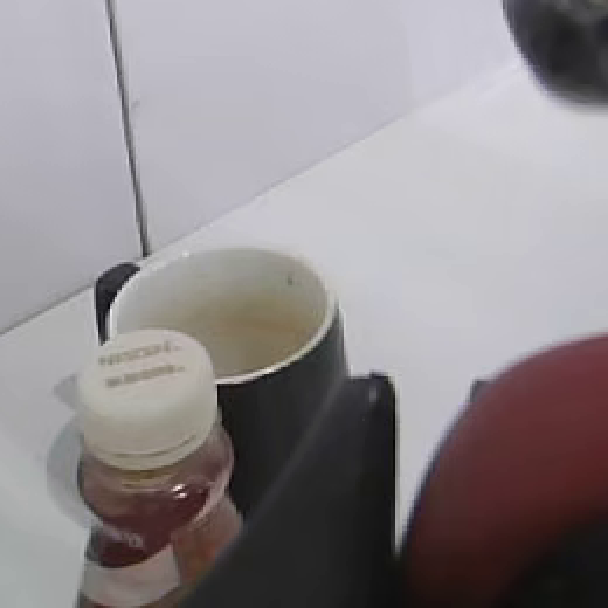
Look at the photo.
- What does the beige cap seen at 150,412 measure across? A rough figure will do.
- Approx. 0.03 meters
- Range to the beige cap seen at 150,412? A rough figure will do.
- Approx. 0.27 meters
